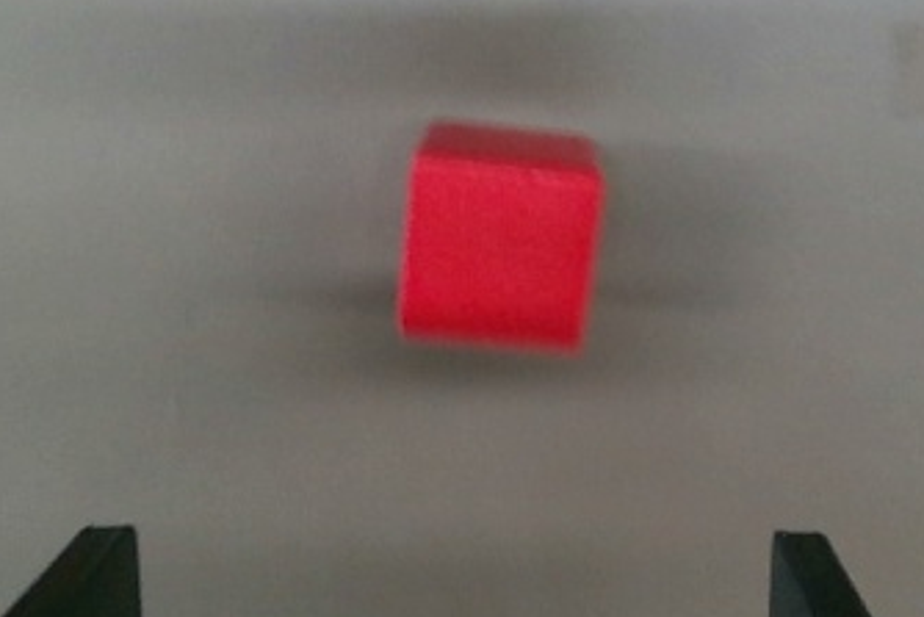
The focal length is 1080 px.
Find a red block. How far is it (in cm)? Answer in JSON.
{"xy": [502, 200], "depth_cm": 27.3}
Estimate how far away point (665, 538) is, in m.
0.346
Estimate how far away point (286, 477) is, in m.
0.341
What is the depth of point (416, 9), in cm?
31.0
